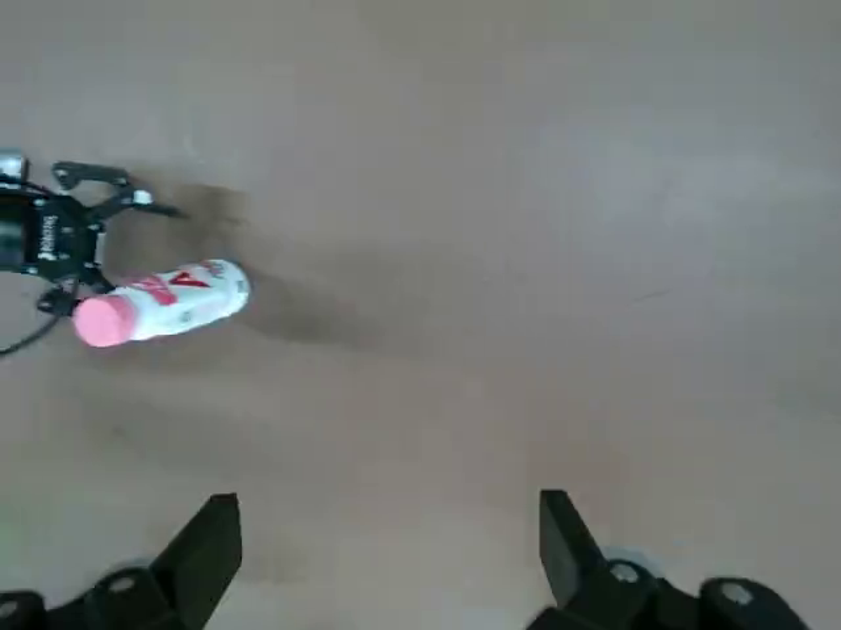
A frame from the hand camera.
In the camera image, which side of the pink cap at column 103, row 320, left or right, is the one farther from the gripper? left
Pushing the pink cap at column 103, row 320 from its right side in the image, would it travel toward the edge or the middle of the photo? the edge
